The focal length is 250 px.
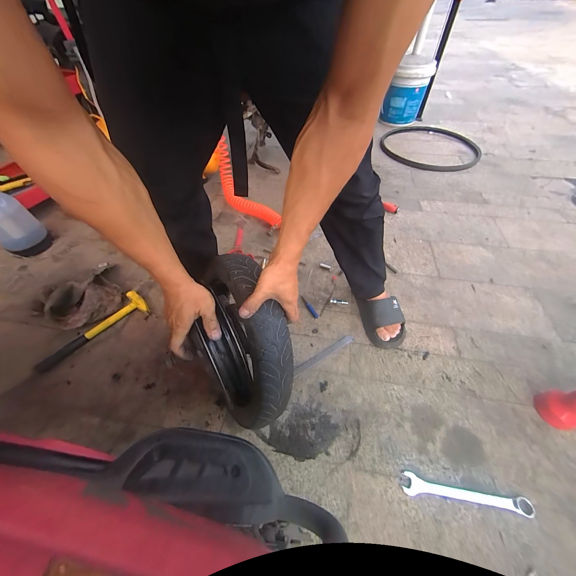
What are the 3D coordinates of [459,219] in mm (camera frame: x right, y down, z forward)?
(712, -285, 1038)

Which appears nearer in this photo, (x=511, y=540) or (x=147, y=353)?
(x=511, y=540)

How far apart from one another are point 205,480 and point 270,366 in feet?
0.52

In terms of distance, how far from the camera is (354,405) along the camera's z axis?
61.9 cm

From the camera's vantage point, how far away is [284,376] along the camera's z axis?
1.338ft

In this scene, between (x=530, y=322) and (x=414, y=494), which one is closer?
(x=414, y=494)

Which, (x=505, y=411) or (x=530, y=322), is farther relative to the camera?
(x=530, y=322)

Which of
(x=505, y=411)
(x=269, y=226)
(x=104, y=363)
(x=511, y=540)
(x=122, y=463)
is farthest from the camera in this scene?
(x=269, y=226)

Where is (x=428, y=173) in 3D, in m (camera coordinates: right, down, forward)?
(0.700, -0.573, 1.248)

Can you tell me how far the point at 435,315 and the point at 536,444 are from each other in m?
0.36

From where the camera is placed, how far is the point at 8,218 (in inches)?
34.91

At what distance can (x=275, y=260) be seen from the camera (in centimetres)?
37.7

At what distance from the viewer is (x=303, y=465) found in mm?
548

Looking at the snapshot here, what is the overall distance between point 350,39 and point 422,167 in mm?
1313

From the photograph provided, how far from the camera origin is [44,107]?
0.20 m

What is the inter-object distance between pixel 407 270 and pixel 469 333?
0.27m

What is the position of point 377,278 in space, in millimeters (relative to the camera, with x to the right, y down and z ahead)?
(253, -26, 706)

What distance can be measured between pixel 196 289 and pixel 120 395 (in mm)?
469

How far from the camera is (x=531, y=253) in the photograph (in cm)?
90.6

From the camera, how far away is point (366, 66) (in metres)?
0.23

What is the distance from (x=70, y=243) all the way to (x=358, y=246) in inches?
44.18

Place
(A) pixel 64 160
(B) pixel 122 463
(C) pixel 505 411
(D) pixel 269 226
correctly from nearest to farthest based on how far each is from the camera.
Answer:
(A) pixel 64 160, (B) pixel 122 463, (C) pixel 505 411, (D) pixel 269 226

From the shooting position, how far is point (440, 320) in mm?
763
